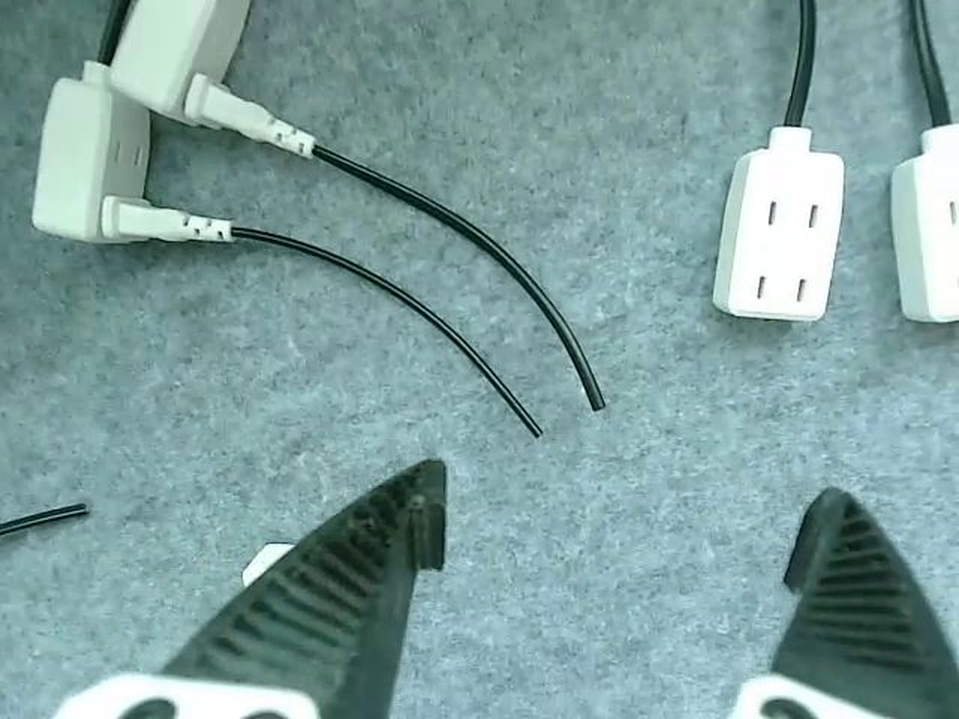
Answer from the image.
the white two-outlet block @ (784,202) actual length: 2.2 inches.
